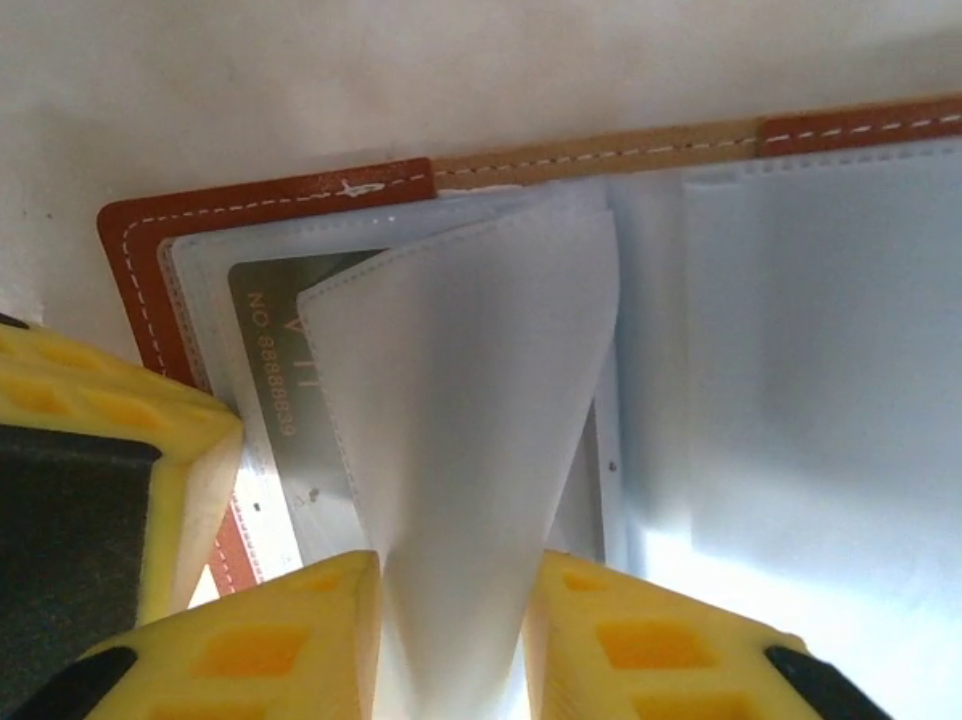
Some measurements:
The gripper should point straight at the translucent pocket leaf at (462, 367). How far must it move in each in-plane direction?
Right: 0.2 cm / up: 2.9 cm

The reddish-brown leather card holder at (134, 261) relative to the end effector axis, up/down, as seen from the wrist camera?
Up: 3.8 cm

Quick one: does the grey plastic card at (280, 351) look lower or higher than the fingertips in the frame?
Higher

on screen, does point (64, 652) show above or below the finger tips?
Below

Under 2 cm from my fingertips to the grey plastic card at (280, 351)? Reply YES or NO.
NO

